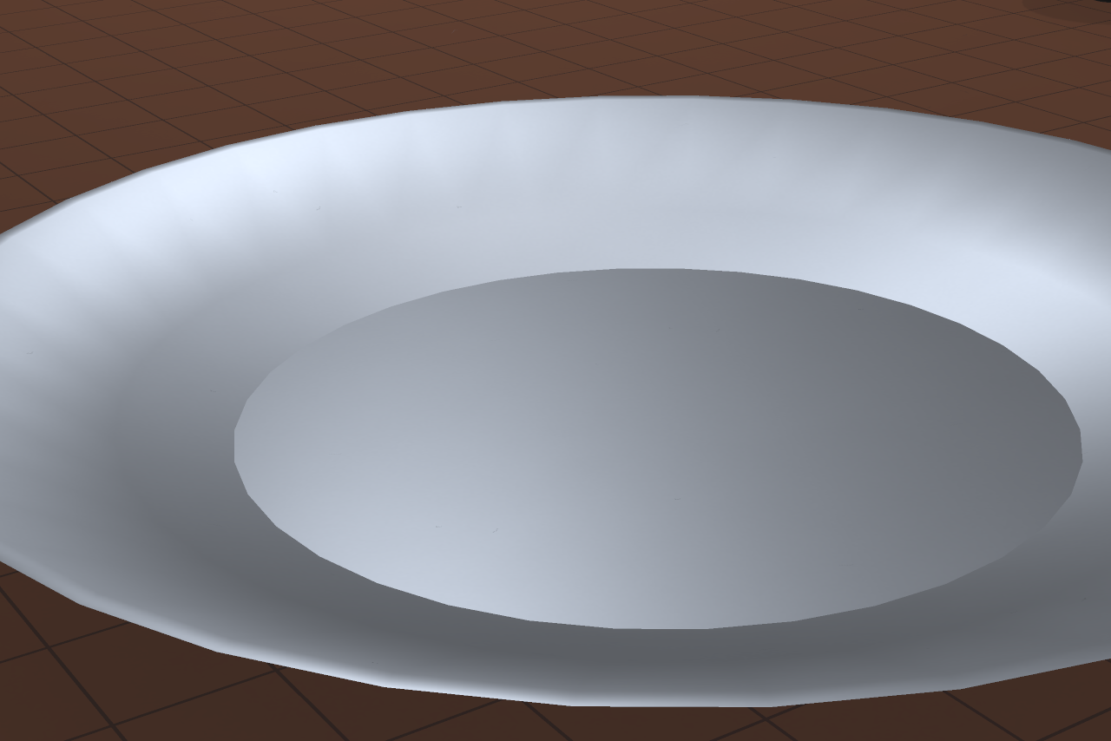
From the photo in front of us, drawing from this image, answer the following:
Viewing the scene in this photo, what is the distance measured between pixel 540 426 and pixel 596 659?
81 mm

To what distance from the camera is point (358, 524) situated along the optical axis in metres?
0.291

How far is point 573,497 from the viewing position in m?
0.298

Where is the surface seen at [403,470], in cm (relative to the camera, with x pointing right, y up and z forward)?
(-2.3, -1.5, 30.7)

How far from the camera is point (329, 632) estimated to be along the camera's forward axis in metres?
0.241

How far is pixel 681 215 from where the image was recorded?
399 millimetres

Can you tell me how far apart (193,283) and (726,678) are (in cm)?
16.7

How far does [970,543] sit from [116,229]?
168 millimetres

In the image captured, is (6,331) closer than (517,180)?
Yes

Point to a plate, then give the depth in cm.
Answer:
[581,401], 33.0 cm

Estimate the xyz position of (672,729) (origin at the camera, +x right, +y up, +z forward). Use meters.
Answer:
(0.015, -0.045, 0.249)

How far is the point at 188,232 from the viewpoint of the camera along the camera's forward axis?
0.370m

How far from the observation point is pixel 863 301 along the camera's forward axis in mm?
369

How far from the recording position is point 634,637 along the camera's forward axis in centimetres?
25.8

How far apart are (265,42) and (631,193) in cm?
20.4

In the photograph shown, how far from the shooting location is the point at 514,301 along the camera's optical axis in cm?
37.2

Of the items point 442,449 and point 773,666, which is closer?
point 773,666
